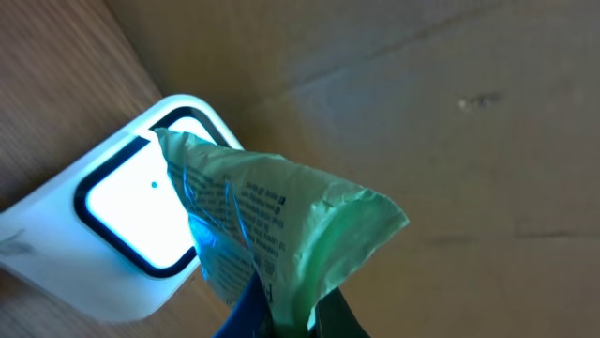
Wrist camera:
how far away is the white scanner at (123, 225) from the camera in this shot
No need to be exact. Don't use digits. Six inches.
Which object, the spot at (199, 270) or the spot at (119, 182), has more distance to the camera? The spot at (199, 270).
checking depth order, the green packet at (280, 216) or the cardboard wall at (450, 112) nearer the camera? The green packet.
Tell me if the spot at (89, 111) is farther away than the spot at (124, 198). Write 1 for yes and 0 for no. 1
